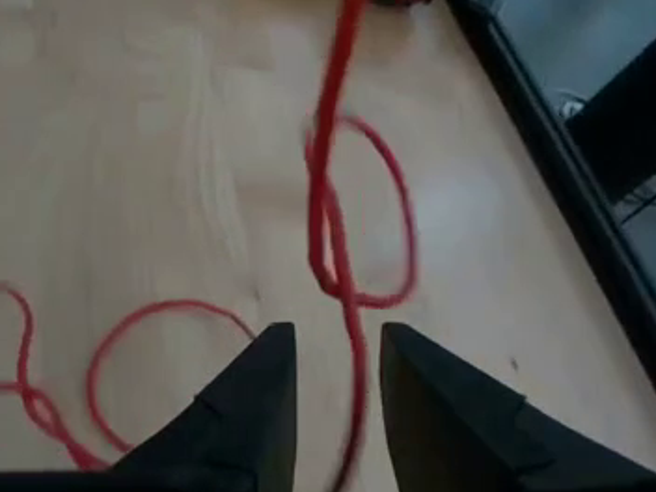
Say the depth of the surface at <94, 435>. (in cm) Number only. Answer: 20
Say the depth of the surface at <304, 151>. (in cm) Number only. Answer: 32
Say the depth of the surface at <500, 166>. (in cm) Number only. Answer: 38
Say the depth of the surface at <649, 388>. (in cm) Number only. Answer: 33
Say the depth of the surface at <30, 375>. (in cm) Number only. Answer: 20
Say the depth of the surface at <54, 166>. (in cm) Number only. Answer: 24
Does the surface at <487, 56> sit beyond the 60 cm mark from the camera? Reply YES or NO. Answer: NO
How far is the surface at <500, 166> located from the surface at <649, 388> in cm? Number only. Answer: 15
